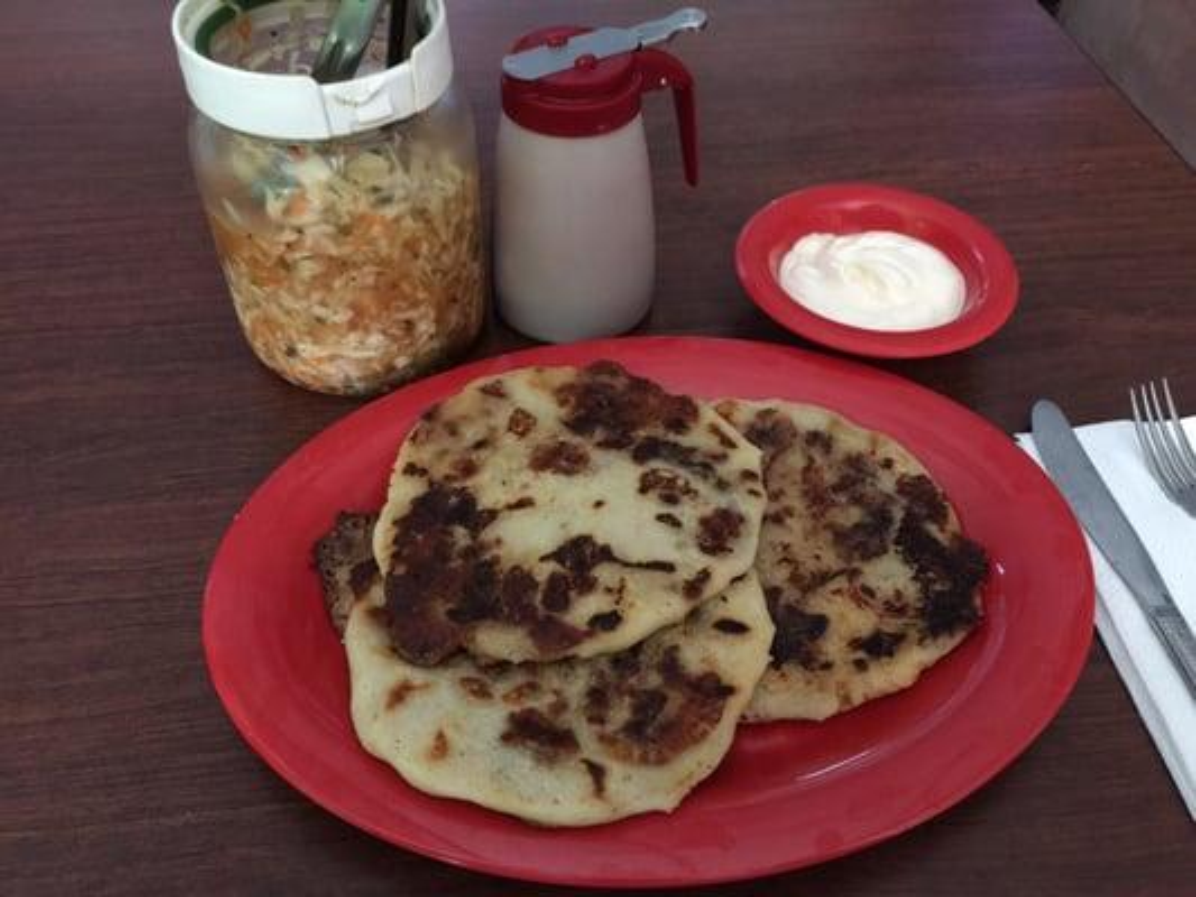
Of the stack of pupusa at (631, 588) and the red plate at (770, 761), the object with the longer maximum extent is the red plate.
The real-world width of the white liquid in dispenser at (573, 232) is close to 6.3cm.
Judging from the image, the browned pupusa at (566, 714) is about 12.6cm long.
